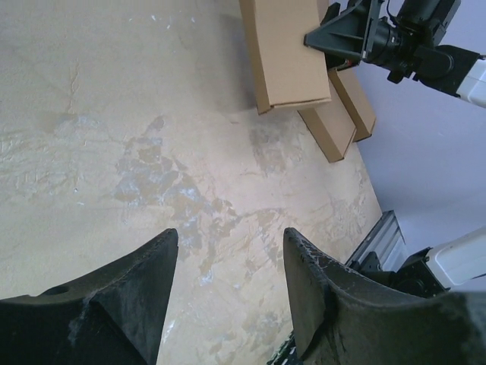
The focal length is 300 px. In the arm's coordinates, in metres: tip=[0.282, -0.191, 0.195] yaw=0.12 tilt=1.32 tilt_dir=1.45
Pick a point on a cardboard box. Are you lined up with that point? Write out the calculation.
Cardboard box: pixel (291, 79)
Going straight down, the gripper lands at: (103, 267)
Gap right in the picture ≈ 0.150 m
Gap up in the picture ≈ 0.233 m
Picture right, in the arm's axes = (cos(yaw), sin(yaw)) = (cos(0.12), sin(0.12)) = (0.993, 0.120)
Picture up, in the arm's axes = (-sin(yaw), cos(yaw)) = (-0.120, 0.993)
Move = gap right × picture right + gap up × picture up = 0.150 × (0.993, 0.120) + 0.233 × (-0.120, 0.993) = (0.121, 0.249) m
Goal = tip + move = (0.282, -0.191) + (0.121, 0.249) = (0.403, 0.058) m
Length of the move = √(0.121² + 0.249²) = 0.277 m
Lined up (within 0.02 m)? 0.277 ≥ 0.02, so no
